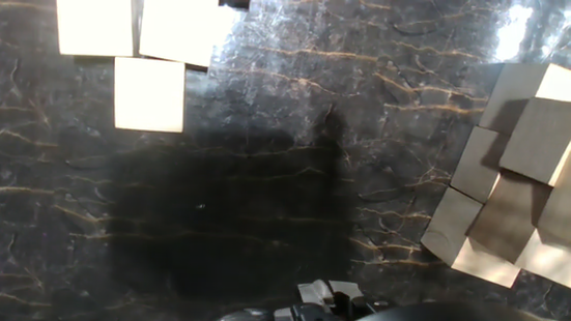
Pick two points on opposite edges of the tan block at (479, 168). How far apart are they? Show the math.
Physical size ≈ 5.7 cm
Edge pixels: (468, 195), (495, 131)
Size in the image = √((495 − 468)² + (195 − 131)²) = 69 px
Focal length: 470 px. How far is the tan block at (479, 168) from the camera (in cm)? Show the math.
Depth = focal length × physical size / size in the image = 470 × 5.7 / 69 = 38.8 cm
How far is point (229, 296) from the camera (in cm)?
44.2
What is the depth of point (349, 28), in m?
0.388
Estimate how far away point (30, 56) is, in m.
0.371
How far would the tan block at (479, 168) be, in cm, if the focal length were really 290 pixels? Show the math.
Depth = focal length × physical size / size in the image = 290 × 5.7 / 69 = 24.0 cm
